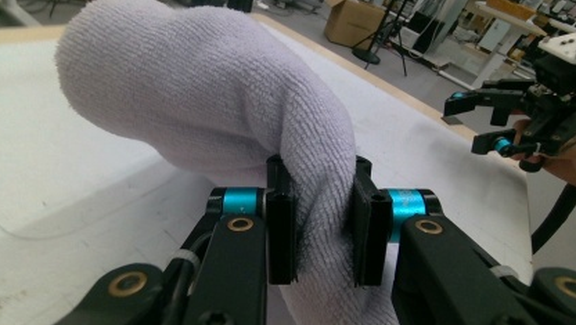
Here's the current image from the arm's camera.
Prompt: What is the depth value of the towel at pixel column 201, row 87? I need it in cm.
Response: 9.3 cm

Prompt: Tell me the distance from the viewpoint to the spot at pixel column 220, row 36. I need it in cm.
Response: 9.2 cm

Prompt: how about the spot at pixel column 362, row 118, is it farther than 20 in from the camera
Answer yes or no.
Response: no

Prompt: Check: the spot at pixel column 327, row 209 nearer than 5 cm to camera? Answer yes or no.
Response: no

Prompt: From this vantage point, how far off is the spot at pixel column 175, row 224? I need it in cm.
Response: 19.8 cm

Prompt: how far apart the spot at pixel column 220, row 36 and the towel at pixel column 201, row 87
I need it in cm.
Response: 1.7 cm

